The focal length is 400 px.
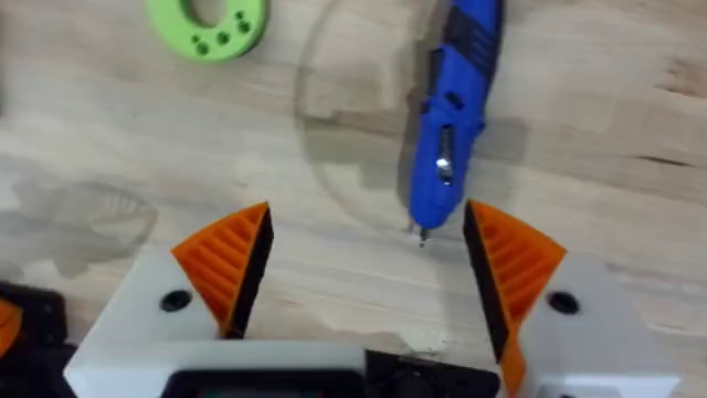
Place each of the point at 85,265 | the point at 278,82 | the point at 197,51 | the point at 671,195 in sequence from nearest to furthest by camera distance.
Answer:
the point at 197,51, the point at 278,82, the point at 671,195, the point at 85,265

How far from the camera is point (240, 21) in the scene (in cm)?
31.2

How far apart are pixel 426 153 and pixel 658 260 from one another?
276 mm

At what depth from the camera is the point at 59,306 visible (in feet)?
1.444

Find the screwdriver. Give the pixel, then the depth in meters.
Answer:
(453, 111), 0.313 meters

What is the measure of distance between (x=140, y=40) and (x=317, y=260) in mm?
255

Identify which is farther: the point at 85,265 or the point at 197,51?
the point at 85,265

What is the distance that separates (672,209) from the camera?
0.384 m

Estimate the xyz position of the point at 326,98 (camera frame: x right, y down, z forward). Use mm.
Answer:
(-28, -82, 353)

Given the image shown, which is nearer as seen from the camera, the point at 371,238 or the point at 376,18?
the point at 376,18

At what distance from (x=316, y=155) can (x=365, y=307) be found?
0.585 feet

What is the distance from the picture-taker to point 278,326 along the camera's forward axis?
451 mm

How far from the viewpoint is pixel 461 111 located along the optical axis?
313 millimetres

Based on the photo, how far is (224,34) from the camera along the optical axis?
320 millimetres

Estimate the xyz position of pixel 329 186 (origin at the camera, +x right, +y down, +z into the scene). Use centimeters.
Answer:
(-2.7, -0.6, 38.4)

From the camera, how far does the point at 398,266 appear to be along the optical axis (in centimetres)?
41.7

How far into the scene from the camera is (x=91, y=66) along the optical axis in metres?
0.348

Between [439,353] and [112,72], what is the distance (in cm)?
43.3
